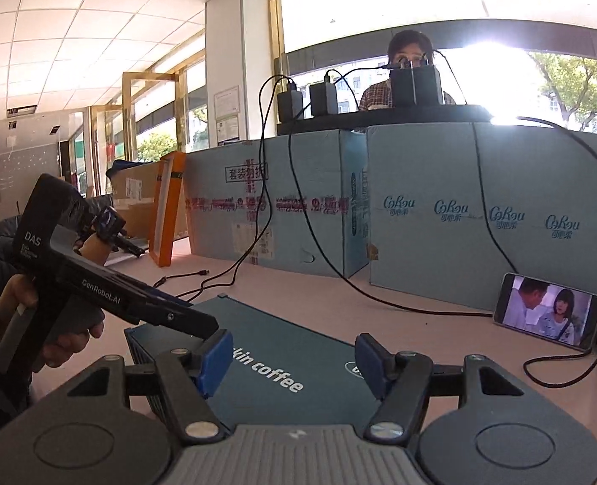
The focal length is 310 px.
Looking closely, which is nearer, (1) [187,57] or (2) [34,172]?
(1) [187,57]

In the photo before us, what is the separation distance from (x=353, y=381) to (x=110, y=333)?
1.329 feet

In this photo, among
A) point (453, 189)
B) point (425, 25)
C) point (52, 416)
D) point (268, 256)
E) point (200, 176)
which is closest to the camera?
point (52, 416)

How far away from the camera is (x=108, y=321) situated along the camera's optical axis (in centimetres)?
45.0

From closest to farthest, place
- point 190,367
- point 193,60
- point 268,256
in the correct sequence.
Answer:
point 190,367
point 268,256
point 193,60

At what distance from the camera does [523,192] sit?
1.153 feet

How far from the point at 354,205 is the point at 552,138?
1.222 feet

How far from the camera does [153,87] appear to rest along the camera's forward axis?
11.338ft

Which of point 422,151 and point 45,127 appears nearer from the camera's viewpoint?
point 422,151

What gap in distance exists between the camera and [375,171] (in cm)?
50.1

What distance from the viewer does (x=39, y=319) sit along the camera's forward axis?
18.4 centimetres

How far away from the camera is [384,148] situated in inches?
18.95

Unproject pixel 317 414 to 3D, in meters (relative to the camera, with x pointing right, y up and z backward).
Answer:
(0.010, -0.089, -0.147)

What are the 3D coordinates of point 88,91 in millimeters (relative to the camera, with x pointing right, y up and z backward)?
(-3053, 2287, -3487)

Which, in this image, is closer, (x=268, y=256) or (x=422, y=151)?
(x=422, y=151)

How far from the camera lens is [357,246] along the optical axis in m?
0.616

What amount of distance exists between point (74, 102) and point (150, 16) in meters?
2.575

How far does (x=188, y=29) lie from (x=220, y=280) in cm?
327.8

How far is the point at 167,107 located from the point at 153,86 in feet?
1.242

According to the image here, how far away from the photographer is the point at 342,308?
478 millimetres

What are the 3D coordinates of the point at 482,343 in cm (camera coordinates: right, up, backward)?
(23.8, -12.5, -34.1)

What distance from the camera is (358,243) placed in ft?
2.017

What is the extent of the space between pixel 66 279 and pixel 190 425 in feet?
0.589
